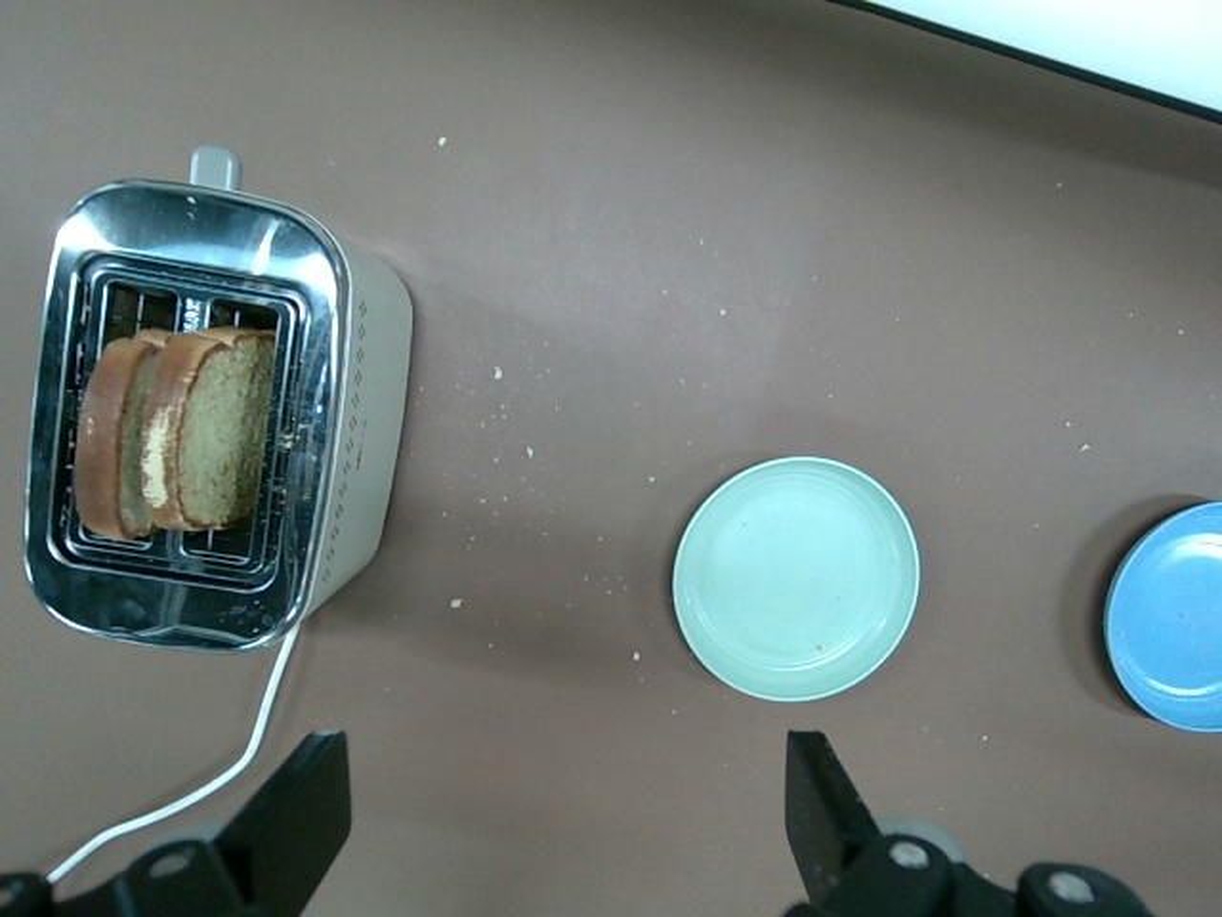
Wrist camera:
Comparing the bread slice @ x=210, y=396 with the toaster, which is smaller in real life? the bread slice
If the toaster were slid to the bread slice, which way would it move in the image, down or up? down
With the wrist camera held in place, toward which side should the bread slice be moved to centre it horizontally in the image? right
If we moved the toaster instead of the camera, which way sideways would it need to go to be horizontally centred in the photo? right
